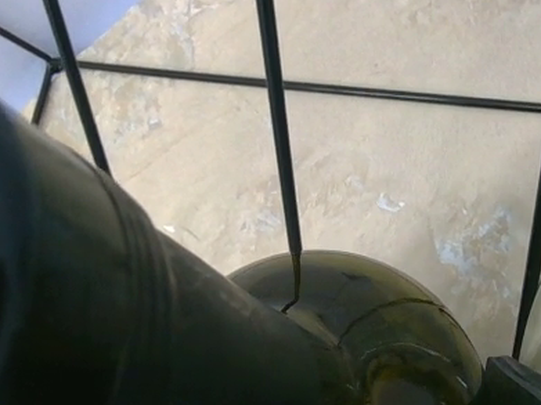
> Which is further off, point 331,18 or point 119,20?
Point 119,20.
> Q: distance between point 410,315 and point 249,43?
28.4cm.
> How far away from the viewer does point 115,15 sit?
41.4cm.
> Looking at this photo, what's the depth of point 282,228?
34.3cm.
> distance from camera to point 249,43?
36.9cm.
> Which one is closer to the lens, point 410,315 or point 309,0, in this image?
Point 410,315.
